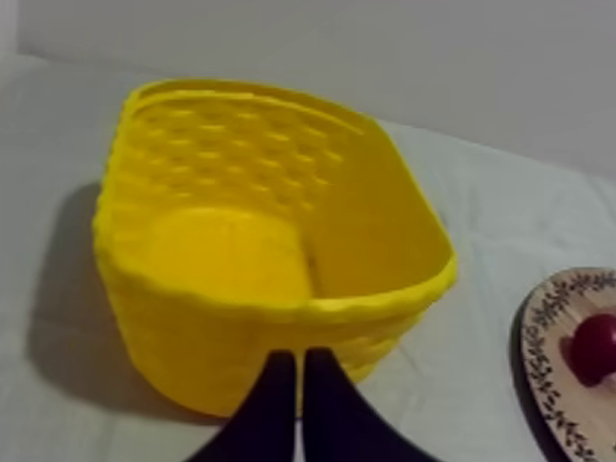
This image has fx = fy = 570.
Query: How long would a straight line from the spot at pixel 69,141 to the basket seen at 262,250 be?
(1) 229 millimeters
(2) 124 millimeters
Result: 1
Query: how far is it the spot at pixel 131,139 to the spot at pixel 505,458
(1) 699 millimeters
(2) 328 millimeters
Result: 2
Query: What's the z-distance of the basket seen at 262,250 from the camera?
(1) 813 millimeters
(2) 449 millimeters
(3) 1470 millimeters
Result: 2
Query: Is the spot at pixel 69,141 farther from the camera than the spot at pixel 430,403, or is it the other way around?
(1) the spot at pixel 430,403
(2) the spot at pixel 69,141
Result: 2
